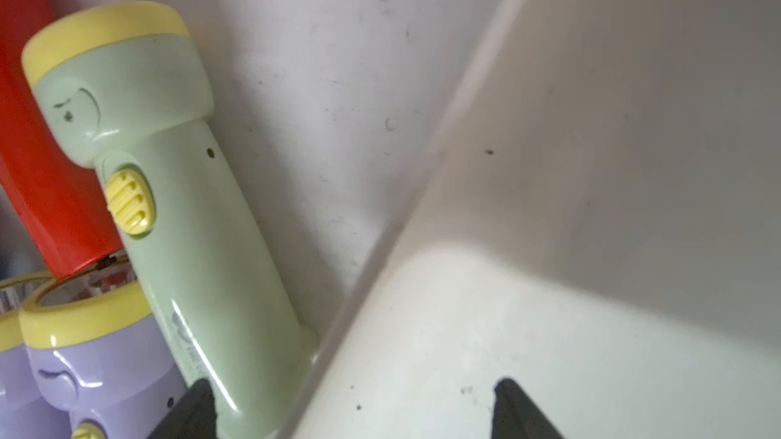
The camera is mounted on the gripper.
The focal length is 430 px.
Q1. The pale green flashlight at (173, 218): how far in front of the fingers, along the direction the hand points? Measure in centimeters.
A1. 3.4

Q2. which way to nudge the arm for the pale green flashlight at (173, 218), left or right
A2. left

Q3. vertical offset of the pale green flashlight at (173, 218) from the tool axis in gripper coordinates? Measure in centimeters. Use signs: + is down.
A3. -2.2

